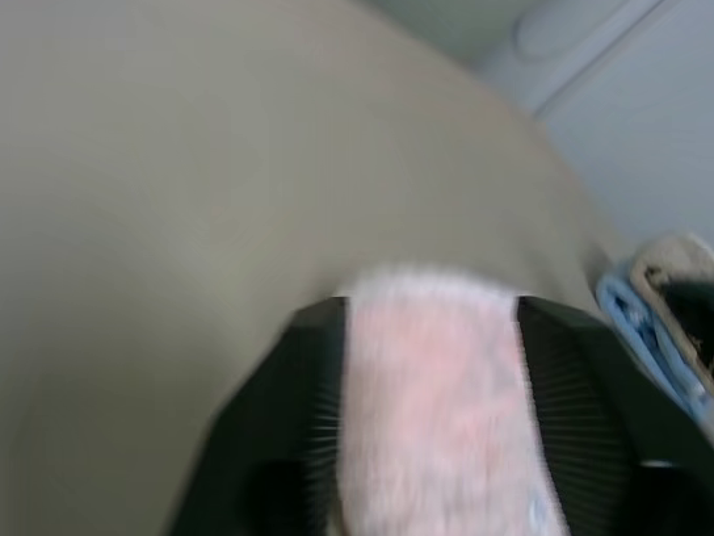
So how far away from us is the surface at (630, 76) in this picture? [inches]
=> approx. 33.0in
Looking at this photo, what's the depth of the surface at (685, 135)? [inches]
=> approx. 32.6in
Determine whether the surface at (587, 279) or the surface at (631, 163) is closer to the camera.
=> the surface at (587, 279)
Which is nearer to us in this shot, the surface at (319, 334) or the surface at (666, 159)?
=> the surface at (319, 334)
